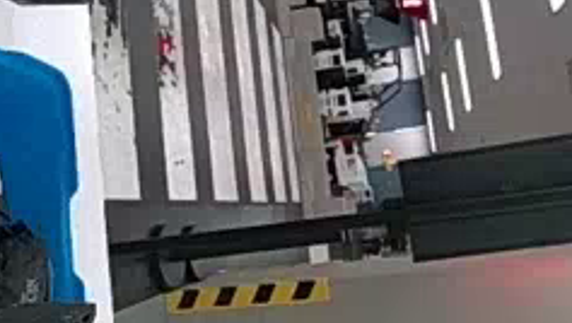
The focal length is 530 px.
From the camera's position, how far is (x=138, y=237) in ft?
7.873

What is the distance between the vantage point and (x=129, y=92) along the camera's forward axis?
8.094ft

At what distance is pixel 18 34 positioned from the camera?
0.563 m

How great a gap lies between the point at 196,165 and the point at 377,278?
1395mm

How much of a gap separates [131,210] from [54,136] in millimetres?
1934

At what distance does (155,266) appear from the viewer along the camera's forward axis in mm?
2502

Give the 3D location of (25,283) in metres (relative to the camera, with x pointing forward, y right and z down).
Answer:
(0.450, -0.224, 0.105)

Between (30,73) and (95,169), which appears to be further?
(95,169)

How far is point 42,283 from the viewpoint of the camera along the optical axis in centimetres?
46.6

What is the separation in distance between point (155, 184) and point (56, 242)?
2.200 m

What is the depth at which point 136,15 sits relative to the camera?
265.1 cm

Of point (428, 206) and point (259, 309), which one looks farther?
point (259, 309)

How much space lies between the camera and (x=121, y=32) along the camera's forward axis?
2467 mm

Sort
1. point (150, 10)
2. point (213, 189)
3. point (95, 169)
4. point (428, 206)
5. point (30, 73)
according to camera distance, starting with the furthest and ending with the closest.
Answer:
1. point (213, 189)
2. point (150, 10)
3. point (428, 206)
4. point (95, 169)
5. point (30, 73)

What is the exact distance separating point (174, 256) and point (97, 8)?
1216 millimetres

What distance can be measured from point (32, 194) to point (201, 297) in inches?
85.17

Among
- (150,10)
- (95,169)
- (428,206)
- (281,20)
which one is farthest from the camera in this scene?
(281,20)

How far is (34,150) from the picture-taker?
50.1 cm

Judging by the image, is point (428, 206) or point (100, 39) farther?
point (100, 39)

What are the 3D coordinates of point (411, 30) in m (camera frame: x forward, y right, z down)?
(8.773, 2.112, -2.221)

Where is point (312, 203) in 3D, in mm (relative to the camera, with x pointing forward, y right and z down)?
(7409, 372, 591)

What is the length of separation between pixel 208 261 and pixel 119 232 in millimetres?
1020

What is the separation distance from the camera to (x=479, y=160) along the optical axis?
1.706 meters
